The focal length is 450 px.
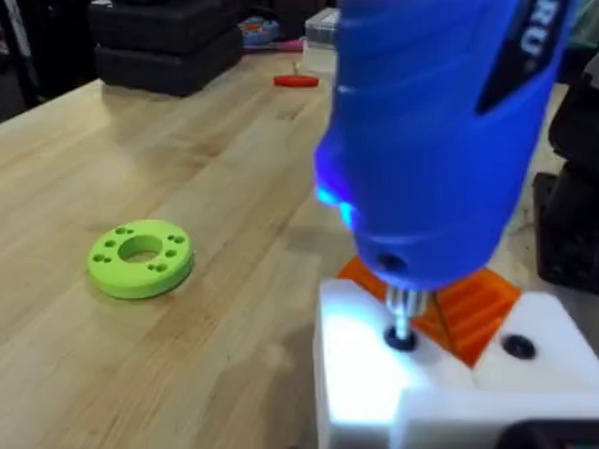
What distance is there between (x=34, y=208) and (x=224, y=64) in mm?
457

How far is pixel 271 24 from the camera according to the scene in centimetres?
97.8

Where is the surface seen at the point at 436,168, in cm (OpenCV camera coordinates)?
(3.3, -1.3, 11.0)

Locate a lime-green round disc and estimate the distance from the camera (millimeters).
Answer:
(140, 260), 414 millimeters

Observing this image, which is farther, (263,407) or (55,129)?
(55,129)

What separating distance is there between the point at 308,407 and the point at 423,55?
26.4 centimetres

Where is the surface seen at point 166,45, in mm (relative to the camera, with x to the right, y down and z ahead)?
(-200, -270, 687)

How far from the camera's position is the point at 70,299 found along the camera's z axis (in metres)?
0.377

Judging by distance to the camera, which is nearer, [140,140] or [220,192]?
[220,192]

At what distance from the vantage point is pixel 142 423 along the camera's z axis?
0.294 m

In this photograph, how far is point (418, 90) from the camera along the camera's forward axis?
10.4cm

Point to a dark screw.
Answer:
(398, 343)

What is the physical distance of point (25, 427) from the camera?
288mm

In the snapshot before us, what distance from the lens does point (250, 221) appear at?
47.4 cm

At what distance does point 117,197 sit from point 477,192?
1.491ft

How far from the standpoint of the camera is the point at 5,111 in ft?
8.056

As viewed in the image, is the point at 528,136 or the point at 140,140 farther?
the point at 140,140

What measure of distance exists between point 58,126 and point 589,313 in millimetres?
667

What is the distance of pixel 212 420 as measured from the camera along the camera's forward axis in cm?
29.7
